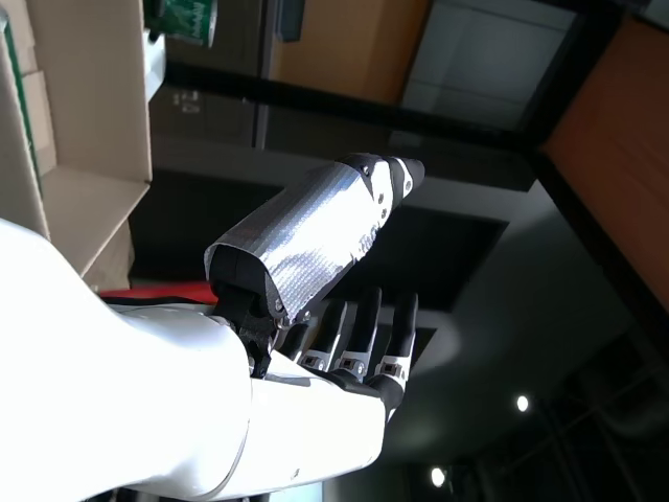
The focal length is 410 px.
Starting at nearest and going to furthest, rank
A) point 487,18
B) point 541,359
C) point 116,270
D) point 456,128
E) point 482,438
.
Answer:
point 456,128 → point 487,18 → point 116,270 → point 541,359 → point 482,438

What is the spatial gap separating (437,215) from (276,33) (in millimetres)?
1432

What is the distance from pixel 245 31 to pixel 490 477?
17.434ft

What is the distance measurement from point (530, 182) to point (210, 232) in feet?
6.783

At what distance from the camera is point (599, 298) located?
317.9cm

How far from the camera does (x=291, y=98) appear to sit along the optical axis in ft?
2.632

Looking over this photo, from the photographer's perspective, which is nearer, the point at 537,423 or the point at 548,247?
the point at 548,247

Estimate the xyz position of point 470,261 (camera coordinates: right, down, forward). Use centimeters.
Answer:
(95.4, 5.6, 293.7)

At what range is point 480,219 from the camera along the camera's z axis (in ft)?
8.680

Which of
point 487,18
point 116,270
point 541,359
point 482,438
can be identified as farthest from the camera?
point 482,438

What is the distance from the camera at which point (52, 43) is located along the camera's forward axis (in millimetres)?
350

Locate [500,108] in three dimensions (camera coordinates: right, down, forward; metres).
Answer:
(0.945, -0.847, 2.374)

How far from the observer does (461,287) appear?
312.6 cm

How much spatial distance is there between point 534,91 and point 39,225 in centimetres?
258.2

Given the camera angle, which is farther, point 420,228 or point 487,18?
point 420,228

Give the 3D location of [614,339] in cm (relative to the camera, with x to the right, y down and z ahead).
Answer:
(242.7, 74.8, 357.2)

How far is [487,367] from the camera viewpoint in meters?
3.879

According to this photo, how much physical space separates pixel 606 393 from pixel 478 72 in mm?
3044

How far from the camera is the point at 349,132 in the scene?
2.356 meters

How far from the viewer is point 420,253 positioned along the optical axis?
2892mm

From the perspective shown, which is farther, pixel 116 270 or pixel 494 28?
pixel 116 270

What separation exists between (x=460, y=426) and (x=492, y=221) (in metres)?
3.024

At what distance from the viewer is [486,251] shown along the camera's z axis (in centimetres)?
285.4
